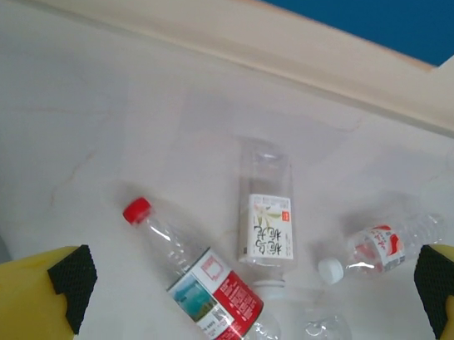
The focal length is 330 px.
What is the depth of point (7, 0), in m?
0.502
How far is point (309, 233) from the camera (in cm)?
48.8
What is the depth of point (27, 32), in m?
0.486
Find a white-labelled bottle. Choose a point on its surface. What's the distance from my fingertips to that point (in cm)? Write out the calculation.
Where the fingertips would meet: pixel (252, 261), depth ~ 9.4 cm
White-labelled bottle: pixel (268, 243), depth ~ 40.6 cm
Forward = object depth - fingertip depth = 40.6 - 9.4 = 31.2 cm
Right of the fingertips ~ 2.4 cm
Down from the fingertips ~ 9.4 cm
Distance = sqrt(forward**2 + right**2 + down**2) = sqrt(31.2**2 + 2.4**2 + 9.4**2) = 32.7 cm
